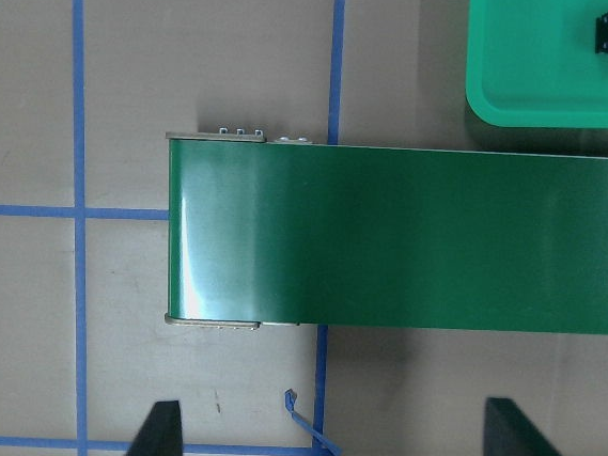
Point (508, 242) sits 41.3 cm from the camera.
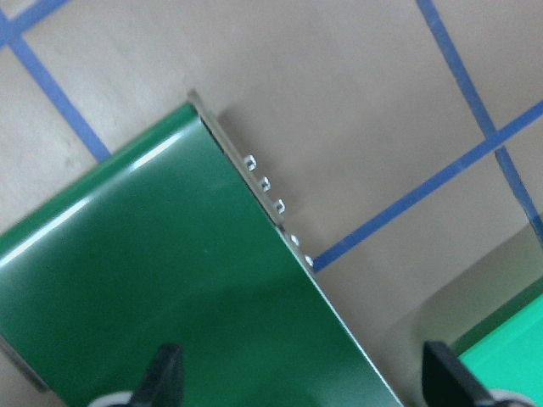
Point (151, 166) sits 19.9 cm from the camera.
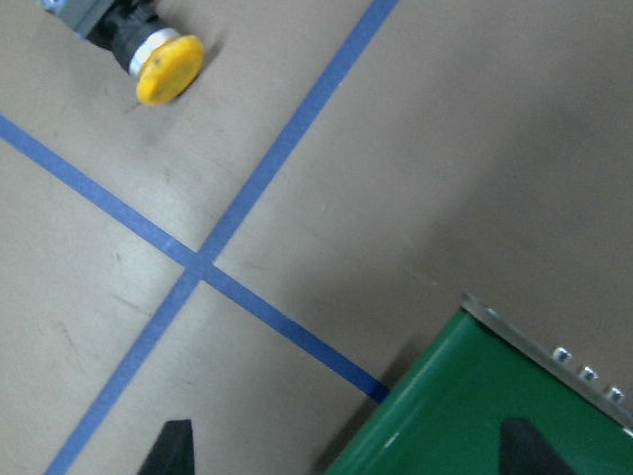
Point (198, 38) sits 25.2 cm from the camera.
